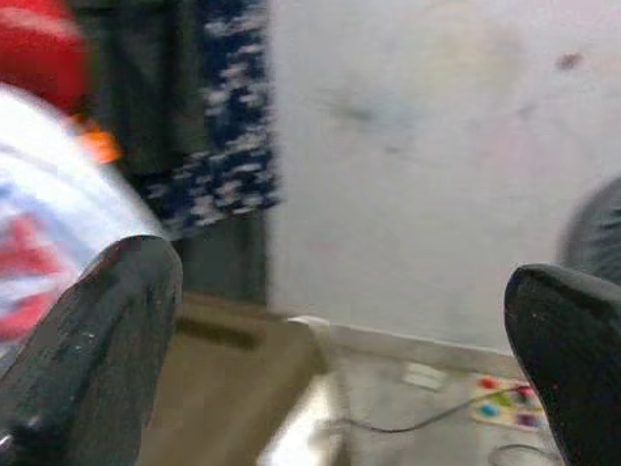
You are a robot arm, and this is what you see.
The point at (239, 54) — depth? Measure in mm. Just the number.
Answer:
1090
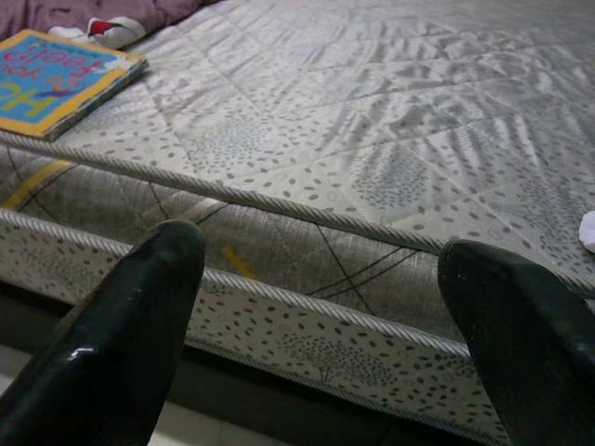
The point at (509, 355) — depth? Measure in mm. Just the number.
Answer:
70
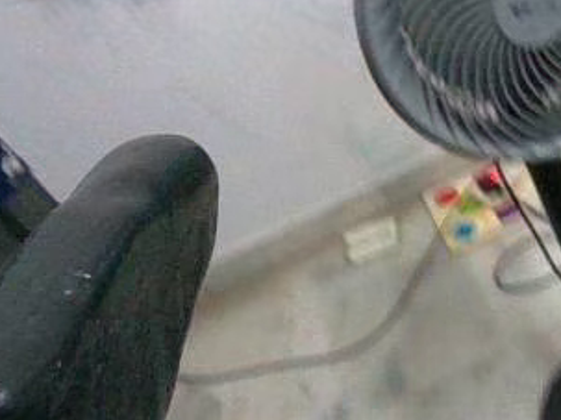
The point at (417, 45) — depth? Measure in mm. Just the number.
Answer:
553
